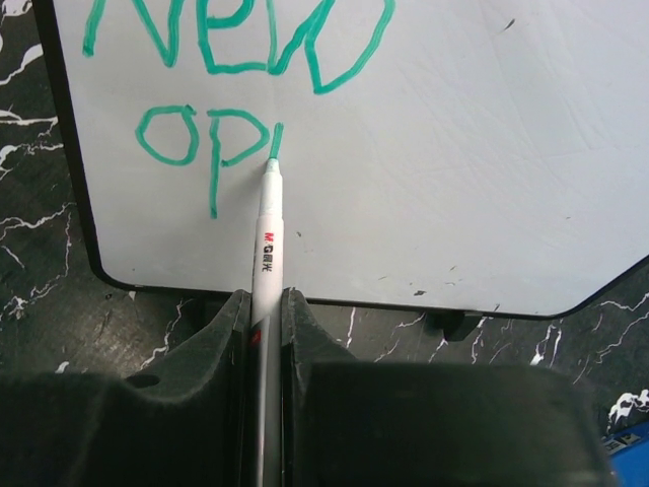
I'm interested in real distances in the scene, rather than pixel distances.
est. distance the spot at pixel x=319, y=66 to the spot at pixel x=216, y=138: 4.7 cm
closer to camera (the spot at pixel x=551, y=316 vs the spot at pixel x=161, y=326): the spot at pixel x=161, y=326
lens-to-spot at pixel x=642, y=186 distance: 20.6 cm
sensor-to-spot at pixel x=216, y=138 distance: 16.3 cm
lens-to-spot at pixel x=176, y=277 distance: 23.1 cm
